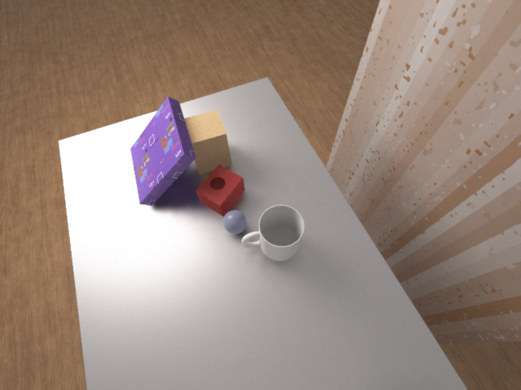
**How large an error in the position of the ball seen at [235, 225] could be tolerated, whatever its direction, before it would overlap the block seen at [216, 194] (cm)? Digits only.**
1

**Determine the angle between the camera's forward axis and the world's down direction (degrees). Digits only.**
28

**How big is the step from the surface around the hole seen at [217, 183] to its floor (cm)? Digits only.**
2

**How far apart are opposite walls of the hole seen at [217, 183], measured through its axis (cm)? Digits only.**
3

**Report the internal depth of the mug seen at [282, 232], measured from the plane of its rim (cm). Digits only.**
8

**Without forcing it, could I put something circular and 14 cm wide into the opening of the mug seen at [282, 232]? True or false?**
false

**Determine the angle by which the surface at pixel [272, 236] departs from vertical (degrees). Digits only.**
90

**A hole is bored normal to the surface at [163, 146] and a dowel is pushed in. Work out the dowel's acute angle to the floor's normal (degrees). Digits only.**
43

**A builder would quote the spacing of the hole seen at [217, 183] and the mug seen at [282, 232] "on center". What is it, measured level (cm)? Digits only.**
15

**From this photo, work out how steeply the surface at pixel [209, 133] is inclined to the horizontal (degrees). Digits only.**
2

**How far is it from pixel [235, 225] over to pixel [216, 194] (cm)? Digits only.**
7

